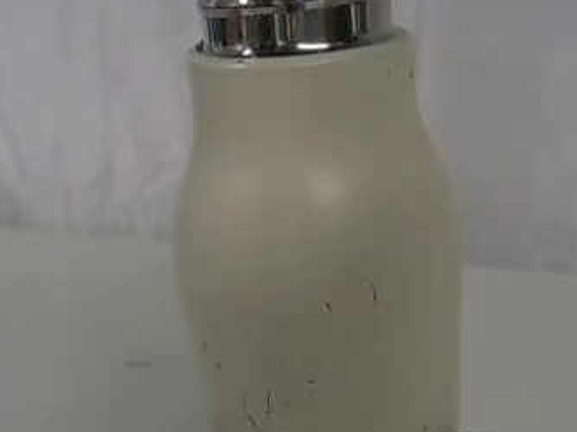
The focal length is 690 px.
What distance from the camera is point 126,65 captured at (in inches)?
23.20

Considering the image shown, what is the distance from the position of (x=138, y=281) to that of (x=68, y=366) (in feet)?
0.403

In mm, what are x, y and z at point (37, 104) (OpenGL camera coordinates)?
(-232, 102, -637)

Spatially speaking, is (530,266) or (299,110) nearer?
(299,110)

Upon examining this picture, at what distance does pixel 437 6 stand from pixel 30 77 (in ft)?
1.210

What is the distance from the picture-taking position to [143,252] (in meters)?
0.594

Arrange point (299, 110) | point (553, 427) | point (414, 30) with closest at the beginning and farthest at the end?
point (299, 110) → point (553, 427) → point (414, 30)

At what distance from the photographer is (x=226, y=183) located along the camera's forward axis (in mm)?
131

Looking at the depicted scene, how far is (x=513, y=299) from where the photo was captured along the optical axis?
455 millimetres

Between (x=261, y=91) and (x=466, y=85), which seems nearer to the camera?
(x=261, y=91)

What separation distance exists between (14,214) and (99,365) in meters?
0.328

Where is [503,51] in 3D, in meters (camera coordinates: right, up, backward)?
(0.151, 0.116, -0.482)

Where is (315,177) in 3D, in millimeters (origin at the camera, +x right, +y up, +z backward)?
(5, 7, -124)

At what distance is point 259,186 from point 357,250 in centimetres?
2.1

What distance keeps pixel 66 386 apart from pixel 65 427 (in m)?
0.043

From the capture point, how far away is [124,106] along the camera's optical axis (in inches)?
23.84

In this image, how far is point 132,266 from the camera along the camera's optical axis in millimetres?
566

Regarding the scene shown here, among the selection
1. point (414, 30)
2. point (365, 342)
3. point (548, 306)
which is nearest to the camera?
point (365, 342)

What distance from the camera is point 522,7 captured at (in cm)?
46.8

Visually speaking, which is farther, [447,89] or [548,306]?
[447,89]

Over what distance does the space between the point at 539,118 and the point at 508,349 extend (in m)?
0.182

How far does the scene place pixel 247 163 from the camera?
0.418ft

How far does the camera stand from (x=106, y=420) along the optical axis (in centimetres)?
37.0
